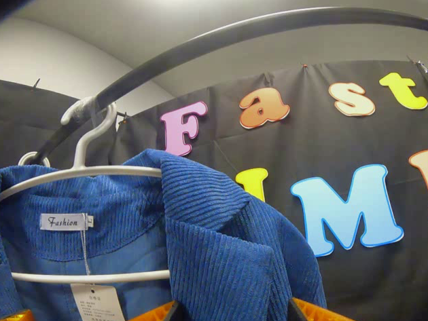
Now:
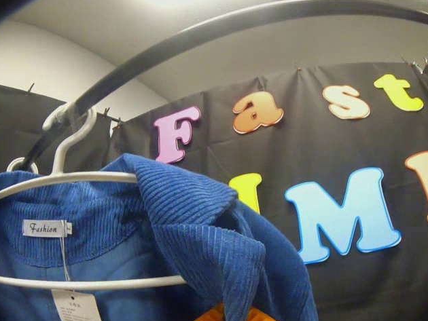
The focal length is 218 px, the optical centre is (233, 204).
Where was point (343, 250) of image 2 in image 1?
[347, 244]
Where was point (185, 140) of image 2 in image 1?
[192, 134]
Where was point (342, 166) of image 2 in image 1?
[346, 162]
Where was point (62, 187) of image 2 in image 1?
[81, 181]
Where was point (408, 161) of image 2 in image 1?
[412, 159]
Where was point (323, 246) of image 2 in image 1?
[328, 240]
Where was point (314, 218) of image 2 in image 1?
[319, 213]
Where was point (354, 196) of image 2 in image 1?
[359, 192]
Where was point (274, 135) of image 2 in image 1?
[280, 131]
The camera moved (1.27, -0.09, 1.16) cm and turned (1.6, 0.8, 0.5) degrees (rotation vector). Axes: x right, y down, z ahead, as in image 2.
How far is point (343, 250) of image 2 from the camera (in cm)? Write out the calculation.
Match in image 1: (347, 244)
Lens distortion: too large to triangulate
Depth by eye: about 61.6 cm
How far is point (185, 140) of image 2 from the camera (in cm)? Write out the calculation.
Match in image 1: (192, 134)
Lens distortion: too large to triangulate
Depth by eye: about 94.3 cm
